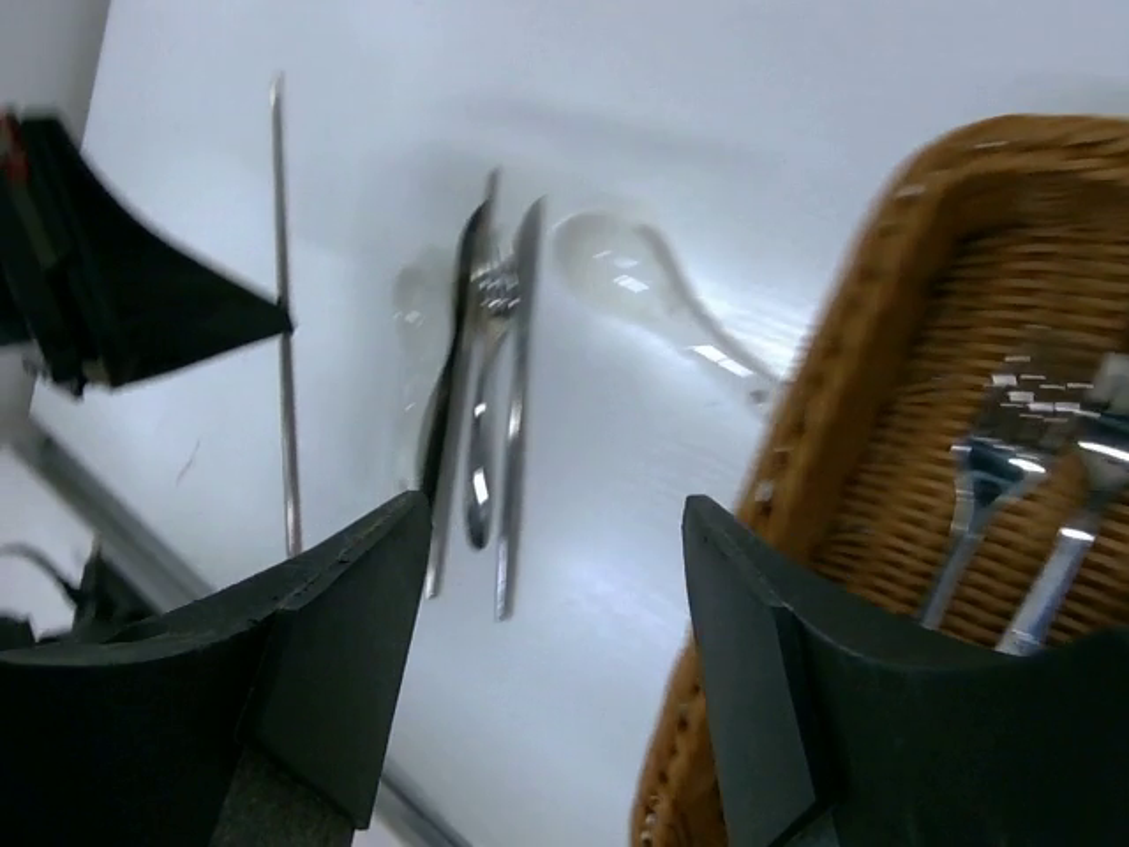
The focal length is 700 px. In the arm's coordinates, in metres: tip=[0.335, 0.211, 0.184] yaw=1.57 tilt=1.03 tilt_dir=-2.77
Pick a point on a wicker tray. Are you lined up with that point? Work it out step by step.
Wicker tray: pixel (997, 237)
Where the gripper would land, going straight down: (775, 483)
Error right in the image ≈ 0.083 m
Error up in the image ≈ 0.086 m
Image right, in the arm's axes = (cos(yaw), sin(yaw)) = (cos(1.57), sin(1.57)) = (0.001, 1.000)
Image up, in the arm's axes = (-sin(yaw), cos(yaw)) = (-1.000, 0.001)
Move = error right × image right + error up × image up = 0.083 × (0.001, 1.000) + 0.086 × (-1.000, 0.001) = (-0.086, 0.083) m
Goal = tip + move = (0.335, 0.211) + (-0.086, 0.083) = (0.249, 0.294) m
Length of the move = √((-0.086)² + 0.083²) = 0.120 m
Lined up (within 0.02 m)? 0.120 ≥ 0.02, so no
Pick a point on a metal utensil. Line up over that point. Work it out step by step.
Metal utensil: pixel (1020, 427)
Where the gripper would land, going straight down: (775, 483)
Error right in the image ≈ 0.088 m
Error up in the image ≈ 0.021 m
Image right, in the arm's axes = (cos(yaw), sin(yaw)) = (cos(1.57), sin(1.57)) = (0.001, 1.000)
Image up, in the arm's axes = (-sin(yaw), cos(yaw)) = (-1.000, 0.001)
Move = error right × image right + error up × image up = 0.088 × (0.001, 1.000) + 0.021 × (-1.000, 0.001) = (-0.021, 0.088) m
Goal = tip + move = (0.335, 0.211) + (-0.021, 0.088) = (0.314, 0.299) m
Length of the move = √((-0.021)² + 0.088²) = 0.090 m
Lined up already (within 0.02 m)? 0.090 ≥ 0.02, so no
